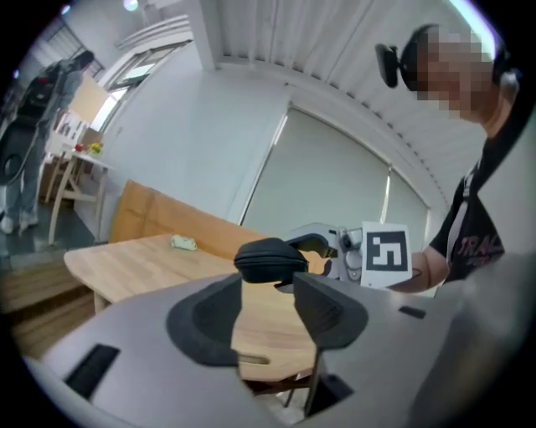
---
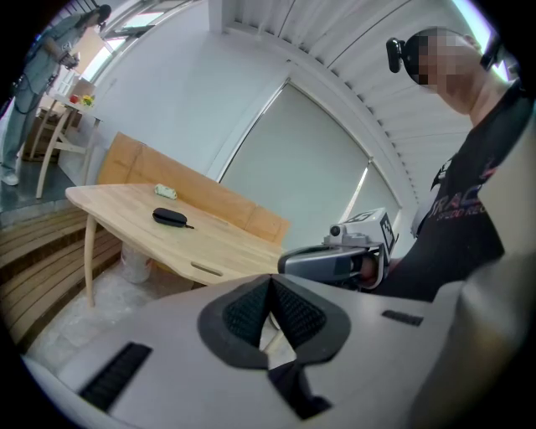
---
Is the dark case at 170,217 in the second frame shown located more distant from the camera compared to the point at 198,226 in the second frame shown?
no
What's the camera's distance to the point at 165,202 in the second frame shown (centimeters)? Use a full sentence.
Measured from the camera, the point at 165,202 in the second frame shown is 65.7 centimeters away.
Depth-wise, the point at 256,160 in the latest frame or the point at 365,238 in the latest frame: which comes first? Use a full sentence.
Of the point at 256,160 in the latest frame and the point at 365,238 in the latest frame, the shallower in depth is the point at 365,238 in the latest frame.
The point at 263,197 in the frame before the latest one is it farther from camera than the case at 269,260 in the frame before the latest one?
yes
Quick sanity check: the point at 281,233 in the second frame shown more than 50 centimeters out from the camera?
yes
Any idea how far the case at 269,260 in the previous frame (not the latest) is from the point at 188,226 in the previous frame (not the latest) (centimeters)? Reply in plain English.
Straight-line distance, the case at 269,260 in the previous frame (not the latest) to the point at 188,226 in the previous frame (not the latest): 90.3 centimeters.
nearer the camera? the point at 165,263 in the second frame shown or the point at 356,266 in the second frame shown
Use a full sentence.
Measured from the camera, the closer of the point at 165,263 in the second frame shown and the point at 356,266 in the second frame shown is the point at 356,266 in the second frame shown.
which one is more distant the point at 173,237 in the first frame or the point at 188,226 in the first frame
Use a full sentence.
Comparing the point at 173,237 in the first frame with the point at 188,226 in the first frame, the object at greater depth is the point at 188,226 in the first frame.
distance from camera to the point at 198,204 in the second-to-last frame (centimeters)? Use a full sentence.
Looking through the camera, the point at 198,204 in the second-to-last frame is about 91.3 centimeters away.
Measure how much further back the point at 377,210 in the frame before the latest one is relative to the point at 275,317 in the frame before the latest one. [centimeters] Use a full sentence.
The front-to-back separation from the point at 275,317 in the frame before the latest one back to the point at 377,210 in the frame before the latest one is 96.0 centimeters.
